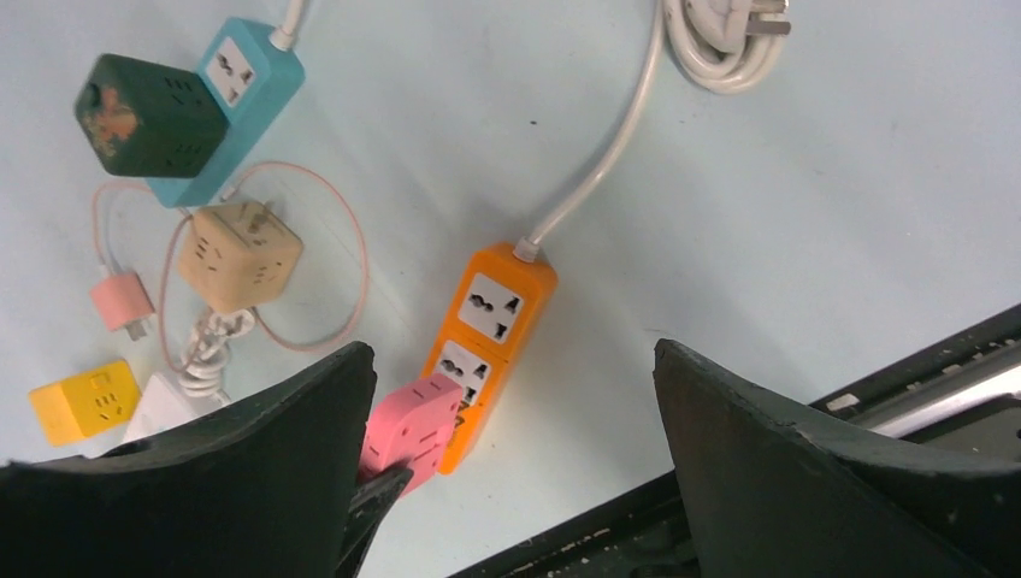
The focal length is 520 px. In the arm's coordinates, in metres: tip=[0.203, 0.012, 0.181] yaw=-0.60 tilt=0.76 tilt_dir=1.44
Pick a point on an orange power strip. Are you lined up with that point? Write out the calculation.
Orange power strip: pixel (505, 292)
Spot straight below the gripper: (630, 261)
Offset right in the image ≈ -0.067 m
Offset up in the image ≈ -0.018 m
Image right, in the arm's axes = (cos(yaw), sin(yaw)) = (cos(-0.60), sin(-0.60)) = (0.825, -0.565)
Image up, in the arm's axes = (-sin(yaw), cos(yaw)) = (0.565, 0.825)
Move = offset right × image right + offset up × image up = -0.067 × (0.825, -0.565) + (-0.018) × (0.565, 0.825) = (-0.065, 0.023) m
Target = tip + move = (0.203, 0.012) + (-0.065, 0.023) = (0.138, 0.035) m
Length of the move = √((-0.065)² + 0.023²) = 0.069 m
Lined up (within 0.02 m)? 0.069 ≥ 0.02, so no
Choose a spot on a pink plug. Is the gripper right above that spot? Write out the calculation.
Pink plug: pixel (409, 430)
Spot straight below the gripper: (630, 261)
Offset right in the image ≈ -0.082 m
Offset up in the image ≈ -0.072 m
Image right, in the arm's axes = (cos(yaw), sin(yaw)) = (cos(-0.60), sin(-0.60)) = (0.825, -0.565)
Image up, in the arm's axes = (-sin(yaw), cos(yaw)) = (0.565, 0.825)
Move = offset right × image right + offset up × image up = -0.082 × (0.825, -0.565) + (-0.072) × (0.565, 0.825) = (-0.108, -0.013) m
Target = tip + move = (0.203, 0.012) + (-0.108, -0.013) = (0.095, -0.001) m
Length of the move = √((-0.108)² + (-0.013)²) = 0.109 m
Lined up (within 0.02 m)? 0.109 ≥ 0.02, so no
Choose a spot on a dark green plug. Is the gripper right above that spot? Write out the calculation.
Dark green plug: pixel (147, 111)
Spot straight below the gripper: (630, 261)
Offset right in the image ≈ -0.270 m
Offset up in the image ≈ 0.087 m
Image right, in the arm's axes = (cos(yaw), sin(yaw)) = (cos(-0.60), sin(-0.60)) = (0.825, -0.565)
Image up, in the arm's axes = (-sin(yaw), cos(yaw)) = (0.565, 0.825)
Move = offset right × image right + offset up × image up = -0.270 × (0.825, -0.565) + 0.087 × (0.565, 0.825) = (-0.174, 0.224) m
Target = tip + move = (0.203, 0.012) + (-0.174, 0.224) = (0.029, 0.236) m
Length of the move = √((-0.174)² + 0.224²) = 0.284 m
Lined up (within 0.02 m)? 0.284 ≥ 0.02, so no
